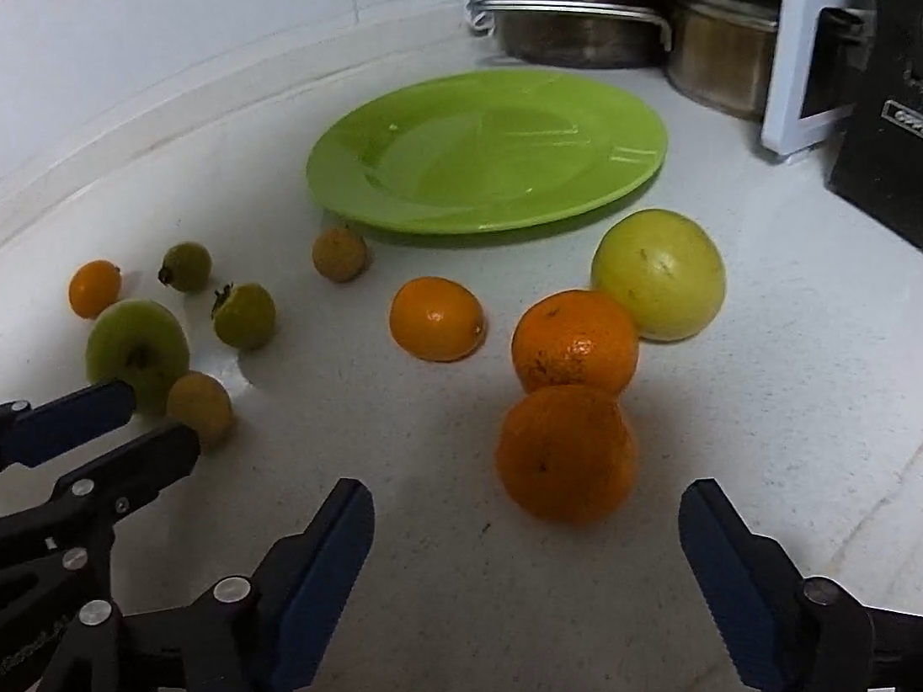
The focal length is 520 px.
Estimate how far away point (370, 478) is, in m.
0.17
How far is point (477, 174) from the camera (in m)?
0.29
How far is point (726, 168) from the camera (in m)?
0.30
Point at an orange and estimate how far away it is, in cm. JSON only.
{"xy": [568, 446], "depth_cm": 13.3}
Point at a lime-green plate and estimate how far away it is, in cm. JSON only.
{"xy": [502, 150], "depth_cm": 31.0}
